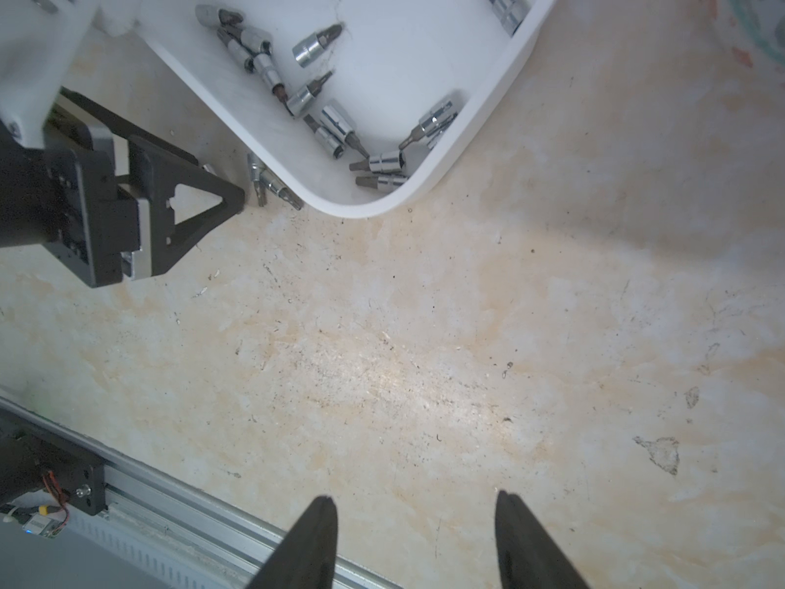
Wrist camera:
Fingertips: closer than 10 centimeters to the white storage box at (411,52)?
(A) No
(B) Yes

(A) No

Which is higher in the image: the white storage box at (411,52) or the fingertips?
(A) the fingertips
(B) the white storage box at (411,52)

(B) the white storage box at (411,52)

